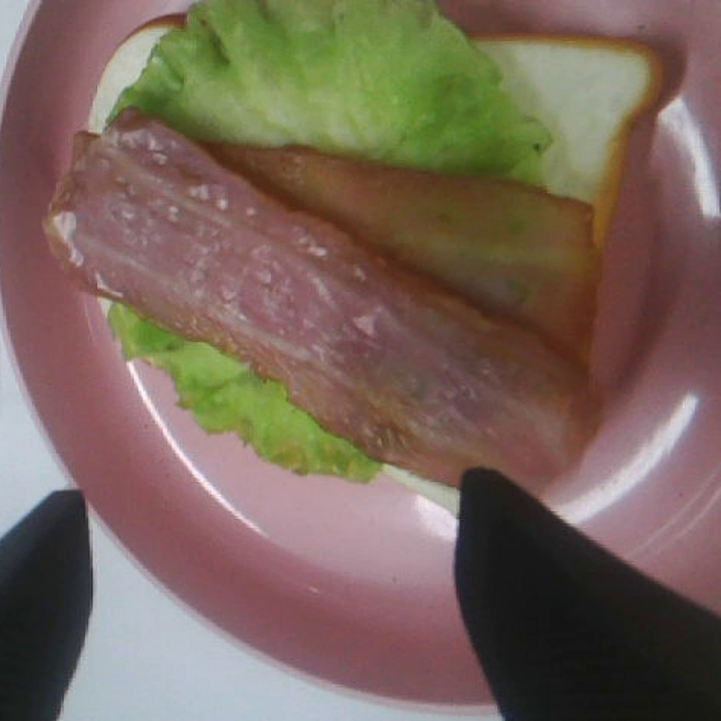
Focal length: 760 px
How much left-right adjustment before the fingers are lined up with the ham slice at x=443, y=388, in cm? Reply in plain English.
To line the gripper up with the ham slice at x=443, y=388, it needs to move 3.9 cm right.
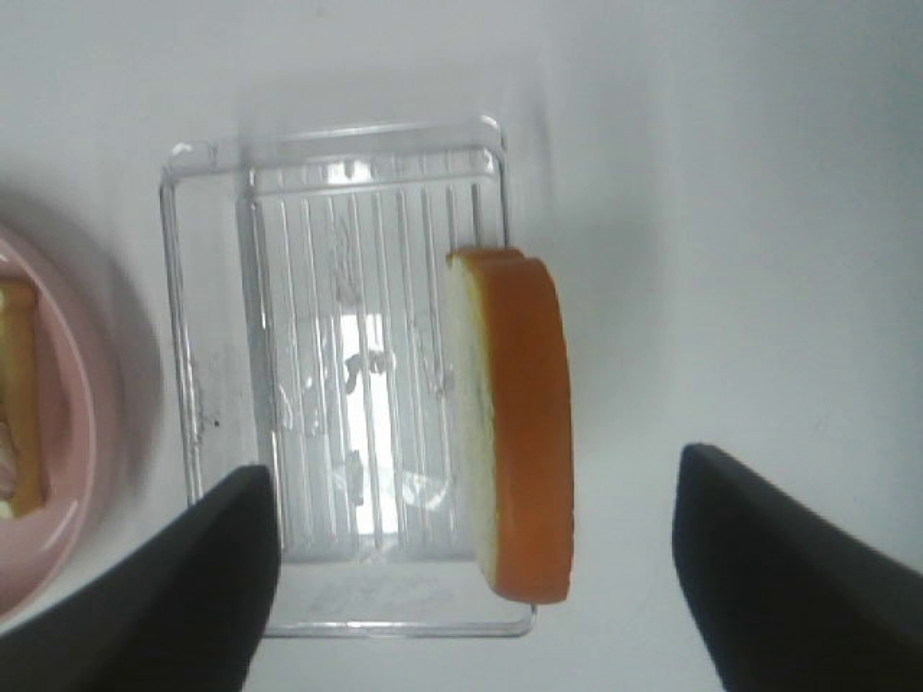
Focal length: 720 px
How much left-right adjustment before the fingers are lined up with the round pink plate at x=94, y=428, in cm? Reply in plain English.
To line the gripper up with the round pink plate at x=94, y=428, it needs to move 14.9 cm left.
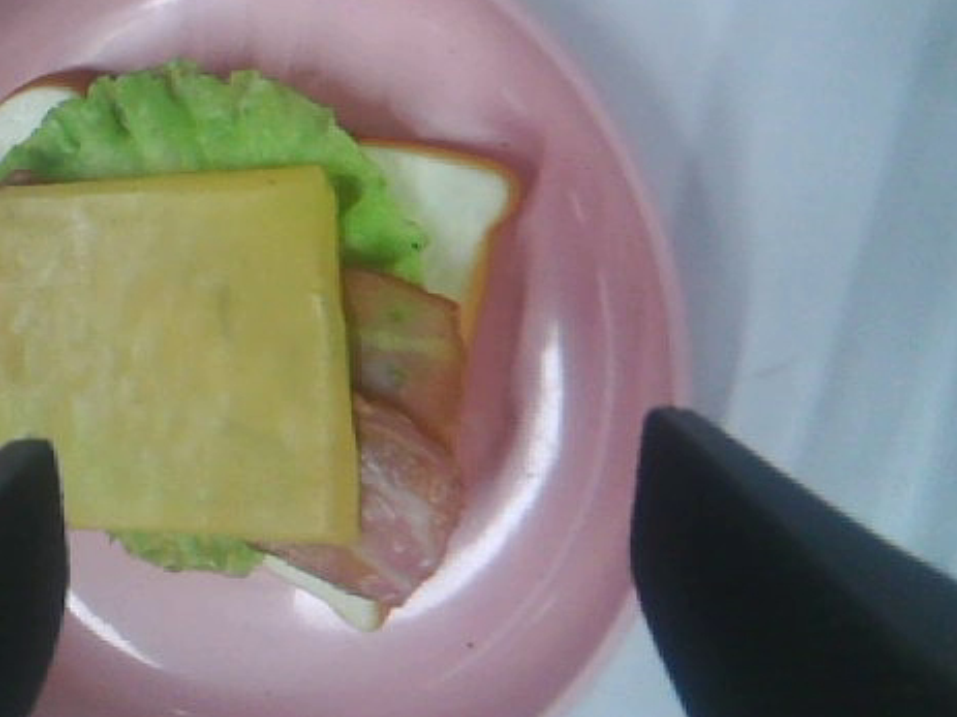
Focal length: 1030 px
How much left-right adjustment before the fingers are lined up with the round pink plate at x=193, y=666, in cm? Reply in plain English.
To line the gripper up with the round pink plate at x=193, y=666, it needs to move 3.2 cm left.
